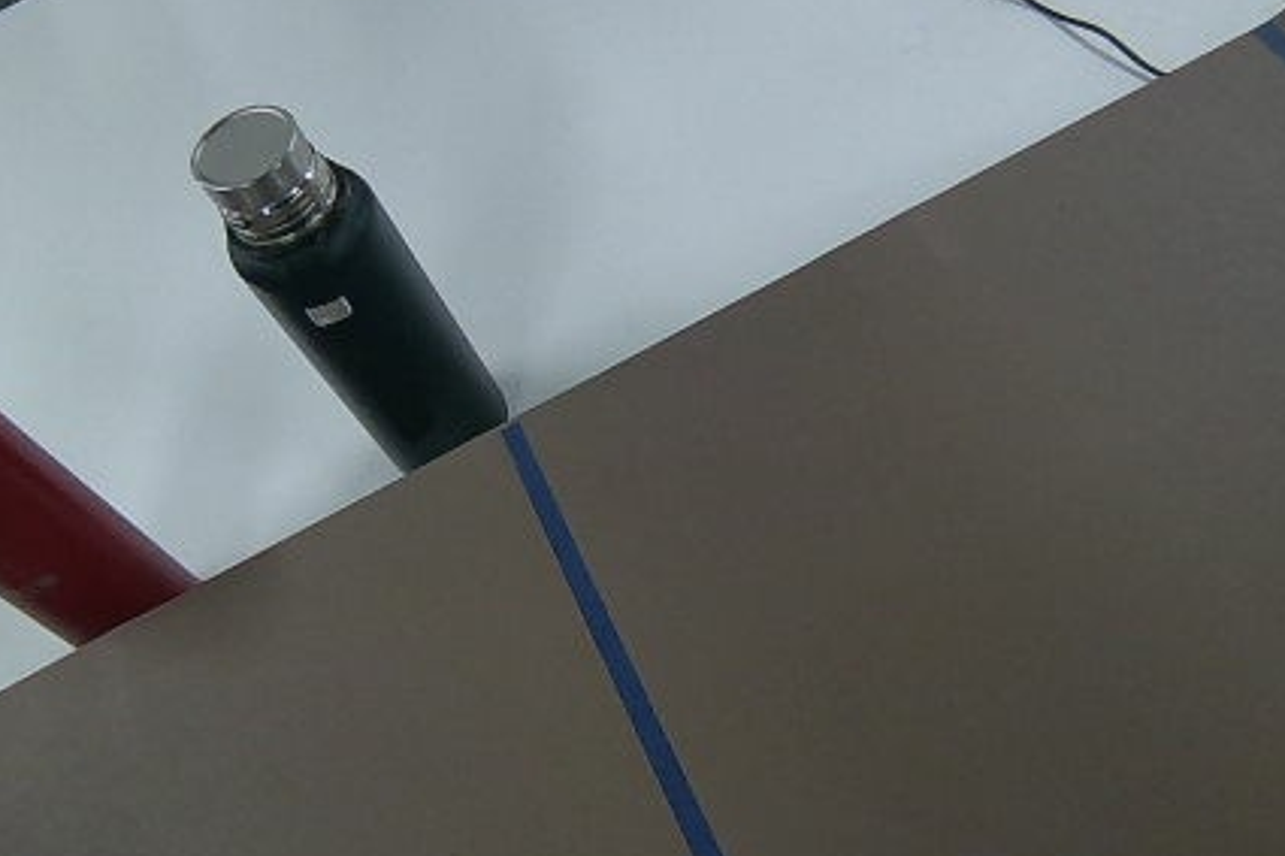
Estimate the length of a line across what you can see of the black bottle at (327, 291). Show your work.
Physical size ≈ 6.5 cm
Endpoints: (281, 322), (403, 243)
Apparent size = sqrt((403 - 281)^2 + (322 - 243)^2) = 145 px
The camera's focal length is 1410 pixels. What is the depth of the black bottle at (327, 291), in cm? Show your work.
Depth = focal length * physical size / apparent size = 1410 * 6.5 / 145 = 63.2 cm
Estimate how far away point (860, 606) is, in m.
0.557
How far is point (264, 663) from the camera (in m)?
0.608
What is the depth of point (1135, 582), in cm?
53.6
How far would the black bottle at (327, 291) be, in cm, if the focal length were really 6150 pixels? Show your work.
Depth = focal length * physical size / apparent size = 6150 * 6.5 / 145 = 275.7 cm
